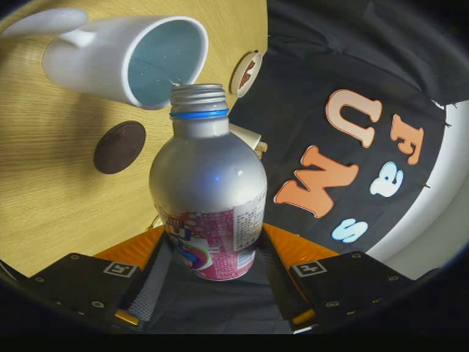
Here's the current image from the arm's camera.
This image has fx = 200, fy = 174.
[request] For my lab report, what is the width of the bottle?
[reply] 62 mm
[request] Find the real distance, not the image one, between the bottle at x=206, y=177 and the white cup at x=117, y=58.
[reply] 84 mm
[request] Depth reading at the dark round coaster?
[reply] 291 mm
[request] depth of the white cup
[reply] 83 mm
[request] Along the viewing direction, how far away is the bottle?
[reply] 89 mm
